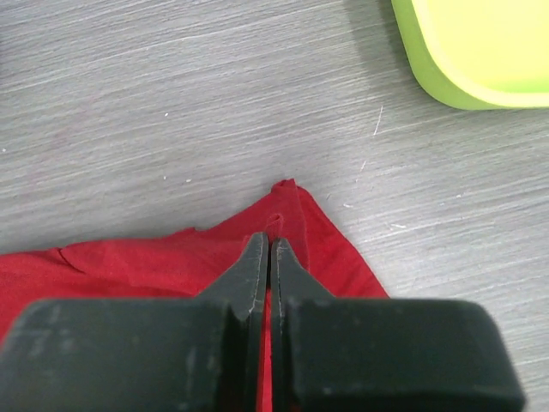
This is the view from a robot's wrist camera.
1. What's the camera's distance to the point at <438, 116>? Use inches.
From the lens, the point at <438, 116> is about 11.8 inches away.
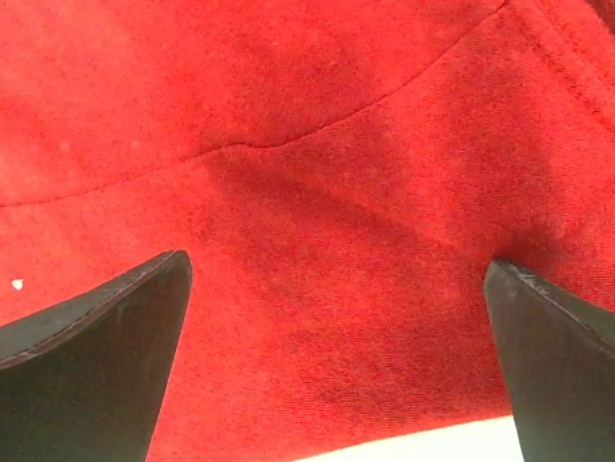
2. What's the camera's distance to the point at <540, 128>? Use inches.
From the lens, the point at <540, 128> is about 5.2 inches away.
